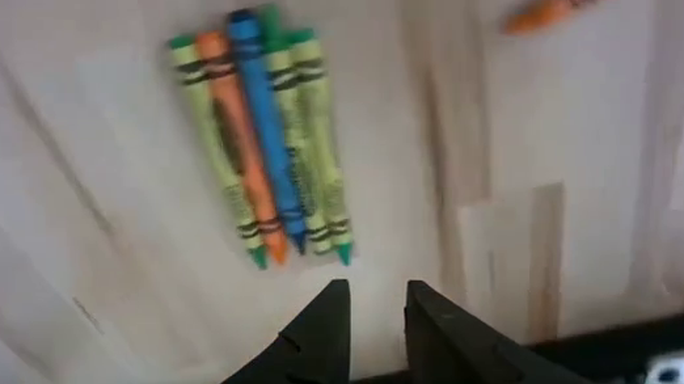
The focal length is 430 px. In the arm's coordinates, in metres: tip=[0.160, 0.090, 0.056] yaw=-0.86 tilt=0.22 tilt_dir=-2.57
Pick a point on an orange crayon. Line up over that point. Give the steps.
Orange crayon: at (211, 42)
Spot straight below the gripper: (377, 183)
Gap right in the picture ≈ -0.054 m
Gap up in the picture ≈ 0.052 m
Picture right, in the arm's axes = (cos(yaw), sin(yaw)) = (cos(-0.86), sin(-0.86)) = (0.652, -0.758)
Picture up, in the arm's axes = (-sin(yaw), cos(yaw)) = (0.758, 0.652)
Move = gap right * picture right + gap up * picture up = -0.054 * (0.652, -0.758) + 0.052 * (0.758, 0.652) = (0.004, 0.075) m
Goal = tip + move = (0.160, 0.090) + (0.004, 0.075) = (0.164, 0.165) m
Length of the move = sqrt(0.004^2 + 0.075^2) = 0.075 m
Lined up before the move (within 0.02 m)? 0.075 >= 0.02, so no
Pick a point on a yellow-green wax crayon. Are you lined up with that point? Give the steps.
Yellow-green wax crayon: at (275, 45)
Spot straight below the gripper: (377, 183)
Gap right in the picture ≈ -0.035 m
Gap up in the picture ≈ 0.051 m
Picture right, in the arm's axes = (cos(yaw), sin(yaw)) = (cos(-0.86), sin(-0.86)) = (0.652, -0.758)
Picture up, in the arm's axes = (-sin(yaw), cos(yaw)) = (0.758, 0.652)
Move = gap right * picture right + gap up * picture up = -0.035 * (0.652, -0.758) + 0.051 * (0.758, 0.652) = (0.016, 0.060) m
Goal = tip + move = (0.160, 0.090) + (0.016, 0.060) = (0.176, 0.150) m
Length of the move = sqrt(0.016^2 + 0.060^2) = 0.062 m
Lined up (within 0.02 m)? 0.062 >= 0.02, so no
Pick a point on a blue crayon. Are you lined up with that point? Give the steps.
Blue crayon: at (244, 29)
Spot straight below the gripper: (377, 183)
Gap right in the picture ≈ -0.044 m
Gap up in the picture ≈ 0.056 m
Picture right, in the arm's axes = (cos(yaw), sin(yaw)) = (cos(-0.86), sin(-0.86)) = (0.652, -0.758)
Picture up, in the arm's axes = (-sin(yaw), cos(yaw)) = (0.758, 0.652)
Move = gap right * picture right + gap up * picture up = -0.044 * (0.652, -0.758) + 0.056 * (0.758, 0.652) = (0.014, 0.070) m
Goal = tip + move = (0.160, 0.090) + (0.014, 0.070) = (0.174, 0.160) m
Length of the move = sqrt(0.014^2 + 0.070^2) = 0.071 m
Lined up (within 0.02 m)? 0.071 >= 0.02, so no
